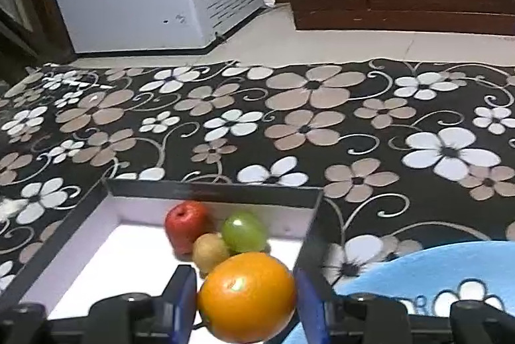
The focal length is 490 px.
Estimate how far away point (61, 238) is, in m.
0.33
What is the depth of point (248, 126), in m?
0.48
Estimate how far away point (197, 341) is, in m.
0.27
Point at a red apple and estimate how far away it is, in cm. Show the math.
Position in the image: (188, 227)
Edge pixels: (167, 236), (211, 215)
Apparent size = sqrt((211 - 167)^2 + (236 - 215)^2) = 49 px
Actual size ≈ 3.3 cm
Depth = focal length * actual size / apparent size = 490 * 3.3 / 49 = 33.0 cm
